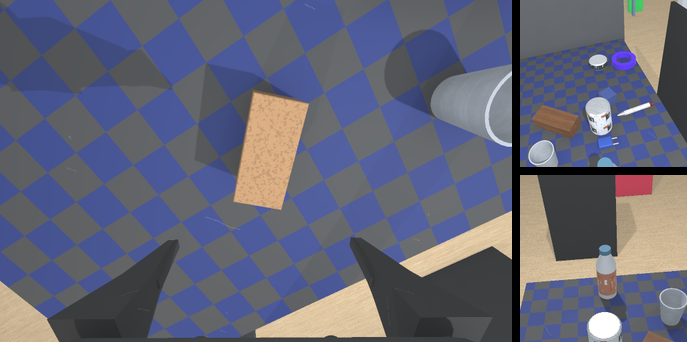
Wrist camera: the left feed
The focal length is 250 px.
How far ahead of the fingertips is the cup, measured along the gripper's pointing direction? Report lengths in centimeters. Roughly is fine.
15 cm.
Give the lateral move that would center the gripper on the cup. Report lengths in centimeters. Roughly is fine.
Right 24 cm.
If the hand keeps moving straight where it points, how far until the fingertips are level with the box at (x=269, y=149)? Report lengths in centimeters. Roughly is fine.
11 cm.
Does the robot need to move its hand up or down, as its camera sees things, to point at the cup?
Up.
